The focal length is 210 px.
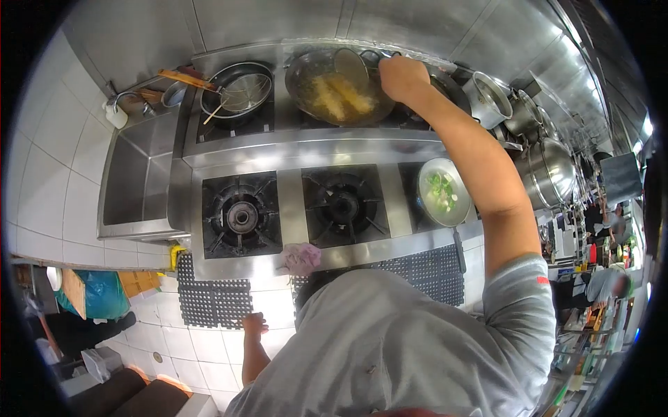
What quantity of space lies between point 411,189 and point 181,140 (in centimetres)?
92.2

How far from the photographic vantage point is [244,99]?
27.11 inches

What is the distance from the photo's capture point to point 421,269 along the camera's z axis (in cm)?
164.8

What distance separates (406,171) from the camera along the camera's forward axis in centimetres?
86.3

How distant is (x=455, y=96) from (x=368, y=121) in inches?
20.95

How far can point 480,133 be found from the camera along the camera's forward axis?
0.250 m

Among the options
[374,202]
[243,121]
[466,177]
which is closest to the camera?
[466,177]

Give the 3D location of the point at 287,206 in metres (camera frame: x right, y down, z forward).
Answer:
(-0.165, 0.003, 0.746)

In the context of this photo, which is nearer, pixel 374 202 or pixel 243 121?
pixel 243 121

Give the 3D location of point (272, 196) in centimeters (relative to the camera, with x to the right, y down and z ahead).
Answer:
(-22.2, -3.3, 75.1)

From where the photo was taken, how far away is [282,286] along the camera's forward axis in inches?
56.16

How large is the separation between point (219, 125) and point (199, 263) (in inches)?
20.35

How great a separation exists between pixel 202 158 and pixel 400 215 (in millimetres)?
841

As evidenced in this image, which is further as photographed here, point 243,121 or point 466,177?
point 243,121

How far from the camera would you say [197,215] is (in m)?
0.681

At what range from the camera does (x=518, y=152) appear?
1.068m

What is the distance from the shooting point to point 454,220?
808mm

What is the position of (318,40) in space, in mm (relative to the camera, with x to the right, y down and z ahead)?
(-67, -690, 692)

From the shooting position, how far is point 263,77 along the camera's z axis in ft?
2.306

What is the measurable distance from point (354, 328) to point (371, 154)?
81.7 cm

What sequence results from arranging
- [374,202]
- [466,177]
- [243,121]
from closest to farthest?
[466,177], [243,121], [374,202]

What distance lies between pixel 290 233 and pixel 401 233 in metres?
0.420
